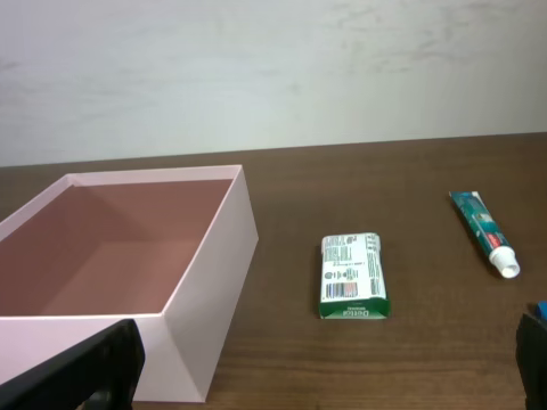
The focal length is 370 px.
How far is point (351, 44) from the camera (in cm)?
53.8
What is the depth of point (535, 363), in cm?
8.2
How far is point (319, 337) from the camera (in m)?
0.295
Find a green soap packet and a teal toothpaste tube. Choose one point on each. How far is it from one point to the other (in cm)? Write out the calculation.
Green soap packet: at (353, 297), depth ≈ 29.1 cm
Teal toothpaste tube: at (467, 201), depth ≈ 41.4 cm
Difference across the image ≈ 15.9 cm
Depth difference = 41.4 - 29.1 = 12.3 cm
Straight-line distance = √(difference across the image² + depth difference²) = √(15.9² + 12.3²) = 20.1 cm
